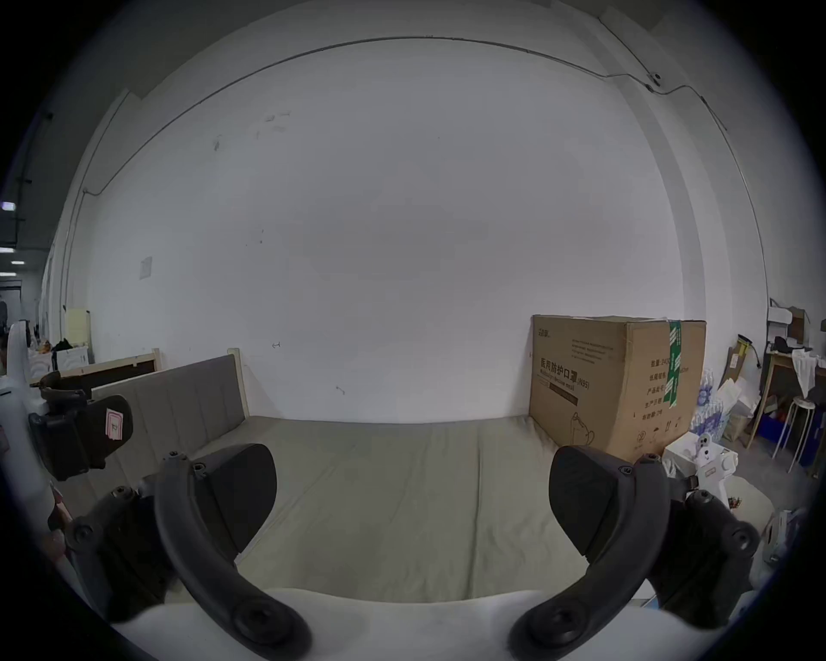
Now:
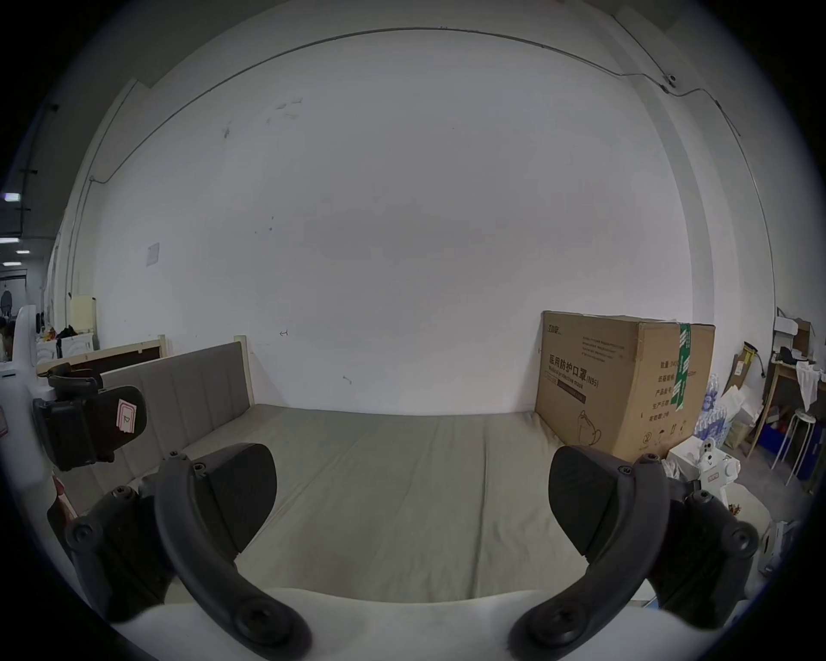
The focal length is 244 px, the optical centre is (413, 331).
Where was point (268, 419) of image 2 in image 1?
[263, 430]
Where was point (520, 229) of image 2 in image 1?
[507, 235]
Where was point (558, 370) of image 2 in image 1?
[550, 373]
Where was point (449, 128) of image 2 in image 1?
[434, 137]
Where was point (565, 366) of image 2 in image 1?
[557, 369]
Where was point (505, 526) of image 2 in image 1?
[500, 530]
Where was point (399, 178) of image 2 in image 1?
[386, 189]
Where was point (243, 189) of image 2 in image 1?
[233, 203]
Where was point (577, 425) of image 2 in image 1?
[570, 427]
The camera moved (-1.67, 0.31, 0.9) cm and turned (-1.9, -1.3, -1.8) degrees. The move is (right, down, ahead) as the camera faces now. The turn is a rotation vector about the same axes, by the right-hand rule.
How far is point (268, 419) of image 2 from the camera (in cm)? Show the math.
In image 1: (263, 430)
Lens distortion: too large to triangulate
Depth ≈ 96.9 cm
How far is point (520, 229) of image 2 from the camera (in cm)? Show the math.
In image 1: (507, 235)
Lens distortion: too large to triangulate
Depth ≈ 98.6 cm
